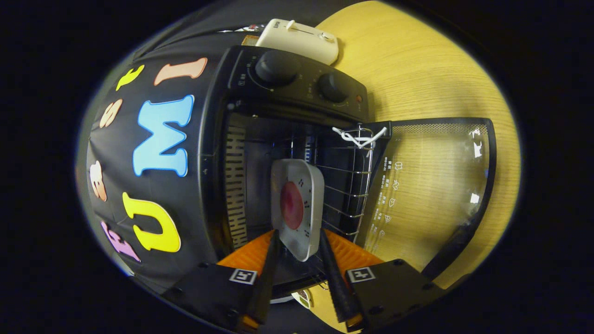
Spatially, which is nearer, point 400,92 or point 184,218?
point 400,92

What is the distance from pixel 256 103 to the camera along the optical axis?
9.8cm

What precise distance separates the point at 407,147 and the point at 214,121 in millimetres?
179

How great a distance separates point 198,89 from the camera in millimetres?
447

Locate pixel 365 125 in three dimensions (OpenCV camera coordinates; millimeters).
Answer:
(68, -58, 143)

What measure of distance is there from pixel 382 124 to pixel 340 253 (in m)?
0.136

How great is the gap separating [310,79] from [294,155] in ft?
0.545

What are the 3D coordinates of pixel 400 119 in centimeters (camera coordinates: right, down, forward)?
(11.5, -7.1, 13.8)

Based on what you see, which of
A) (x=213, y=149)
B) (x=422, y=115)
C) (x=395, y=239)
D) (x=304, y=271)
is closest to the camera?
(x=213, y=149)

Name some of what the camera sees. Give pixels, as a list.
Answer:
- wire rack [345, 181]
- cream-white pop-up toaster [299, 41]
- booth wall [138, 223]
- pale wooden table [418, 69]
- black toaster oven [278, 139]
- small white plate [308, 204]

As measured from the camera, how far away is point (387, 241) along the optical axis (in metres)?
0.151

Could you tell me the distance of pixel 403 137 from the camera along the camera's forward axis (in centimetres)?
13.5

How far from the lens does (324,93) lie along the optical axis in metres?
0.118

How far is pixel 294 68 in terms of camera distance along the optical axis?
8.9 cm

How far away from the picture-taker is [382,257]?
0.153 metres

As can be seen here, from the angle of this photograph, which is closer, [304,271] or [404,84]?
[404,84]

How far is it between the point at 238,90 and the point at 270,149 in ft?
0.856

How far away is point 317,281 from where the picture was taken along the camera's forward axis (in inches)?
6.48
